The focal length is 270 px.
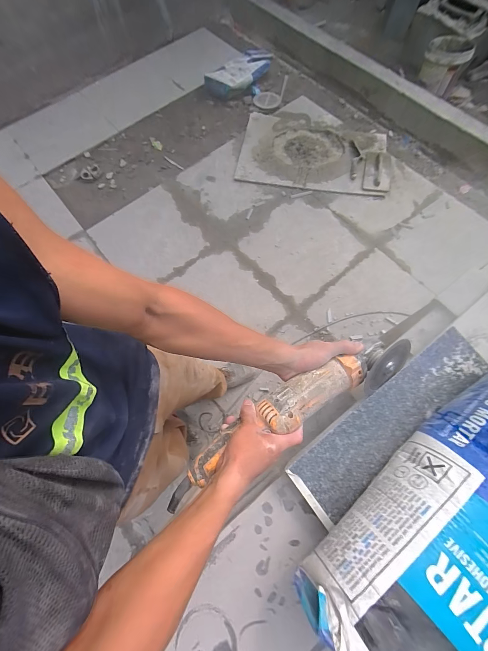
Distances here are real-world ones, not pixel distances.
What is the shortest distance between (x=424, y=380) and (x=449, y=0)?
2422mm

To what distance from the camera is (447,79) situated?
5.460 ft

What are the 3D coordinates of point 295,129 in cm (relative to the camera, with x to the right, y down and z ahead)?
(30.3, -115.1, 160.9)

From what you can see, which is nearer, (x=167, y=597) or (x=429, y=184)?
(x=167, y=597)

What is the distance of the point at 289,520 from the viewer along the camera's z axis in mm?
446

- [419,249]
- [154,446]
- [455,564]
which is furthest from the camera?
[419,249]

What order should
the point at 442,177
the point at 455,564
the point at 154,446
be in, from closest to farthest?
1. the point at 455,564
2. the point at 154,446
3. the point at 442,177

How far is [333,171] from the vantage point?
4.996 ft

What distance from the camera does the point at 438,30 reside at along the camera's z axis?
5.533 ft

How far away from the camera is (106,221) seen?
158.1cm

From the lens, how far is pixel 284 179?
5.054 ft

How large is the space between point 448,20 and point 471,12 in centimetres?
11.9

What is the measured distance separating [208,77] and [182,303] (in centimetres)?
203.9

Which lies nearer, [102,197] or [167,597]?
[167,597]

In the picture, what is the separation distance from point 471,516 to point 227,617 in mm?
369

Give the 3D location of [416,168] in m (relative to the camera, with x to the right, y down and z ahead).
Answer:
(0.971, -0.890, 1.553)

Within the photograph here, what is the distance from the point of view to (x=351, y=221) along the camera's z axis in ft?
4.82

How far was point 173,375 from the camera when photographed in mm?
606

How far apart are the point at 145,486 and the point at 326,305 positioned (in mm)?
1115

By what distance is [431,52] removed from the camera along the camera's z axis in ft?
5.38

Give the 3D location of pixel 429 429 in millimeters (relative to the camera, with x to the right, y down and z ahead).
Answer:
(280, 156, 415)

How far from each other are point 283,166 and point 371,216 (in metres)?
0.56

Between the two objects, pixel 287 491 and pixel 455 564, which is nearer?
pixel 455 564
